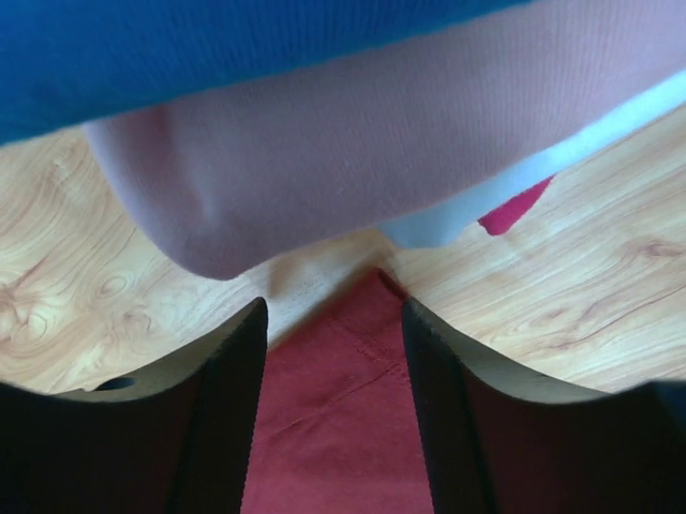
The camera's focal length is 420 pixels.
(1) Guess how far the surface at (546, 208) is from the lens.
A. 0.277 m
B. 0.132 m
Solution: B
(2) Tell me how far into the scene the surface at (666, 150) sits, measured from the camera.
A. 0.122 m
B. 0.061 m
C. 0.031 m
Solution: A
(3) Is it more than 0.2 m from the camera to the surface at (226, 224)?
A. Yes
B. No
Solution: B
(4) how far is it the surface at (149, 308) to the surface at (666, 150)
A. 0.184 m
B. 0.294 m
C. 0.115 m
D. 0.072 m
Solution: A
(5) how far between the surface at (220, 388) and the surface at (546, 208)
A. 0.181 m
B. 0.488 m
C. 0.298 m
D. 0.111 m
Solution: D
(6) What's the distance from my viewpoint to the surface at (149, 308)?
A. 0.075 m
B. 0.163 m
Solution: B
(7) Tell me the distance from the camera to the surface at (599, 289).
A. 1.050 m
B. 0.143 m
C. 0.278 m
D. 0.541 m
Solution: B
